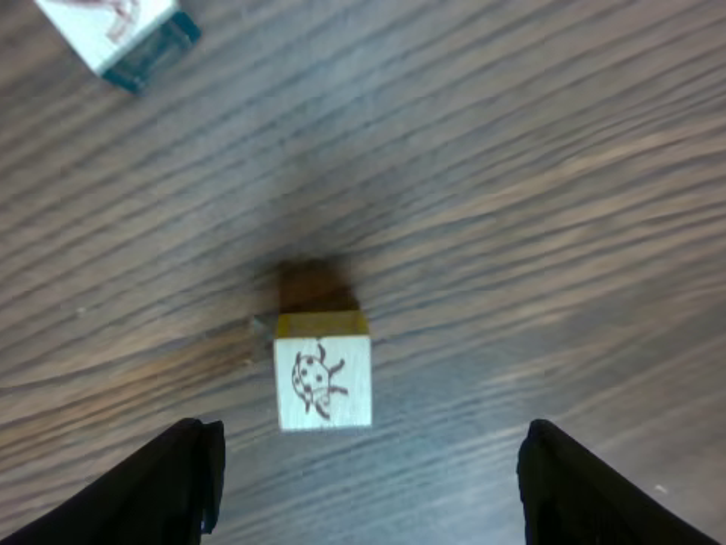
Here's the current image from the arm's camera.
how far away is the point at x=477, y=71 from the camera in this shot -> 16.9 centimetres
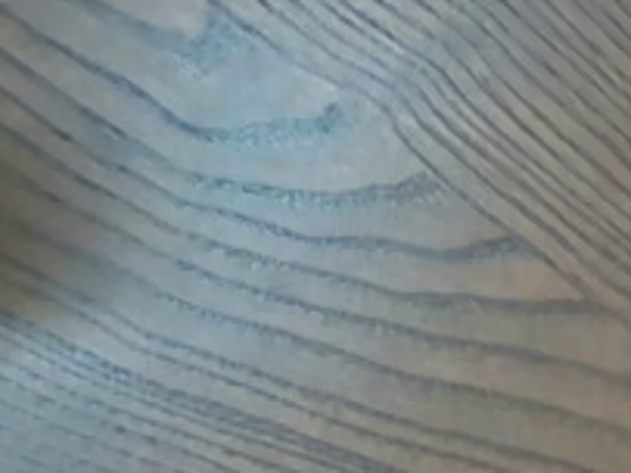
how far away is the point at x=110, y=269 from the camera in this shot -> 23.5 centimetres
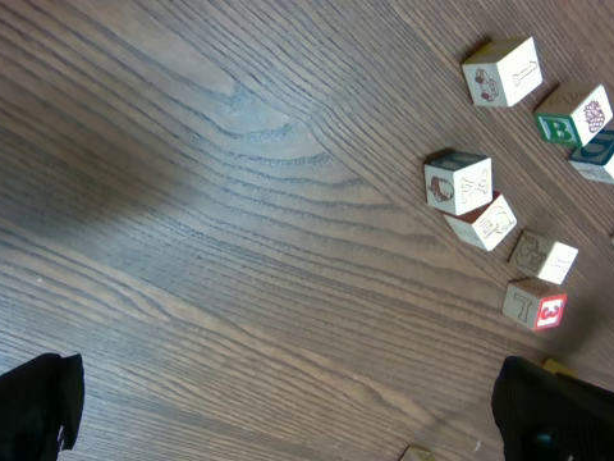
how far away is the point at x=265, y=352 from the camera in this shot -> 28.7 centimetres
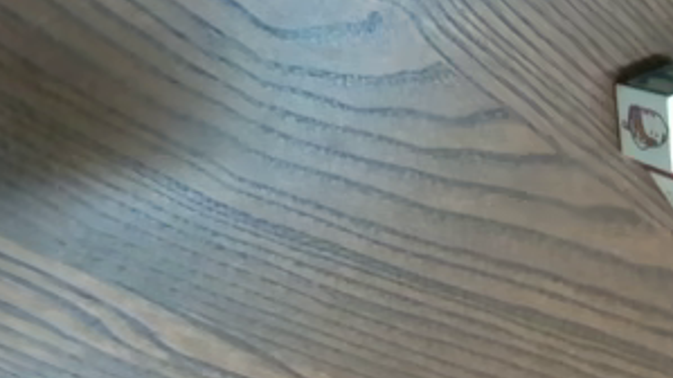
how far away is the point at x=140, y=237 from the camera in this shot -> 23.6 centimetres
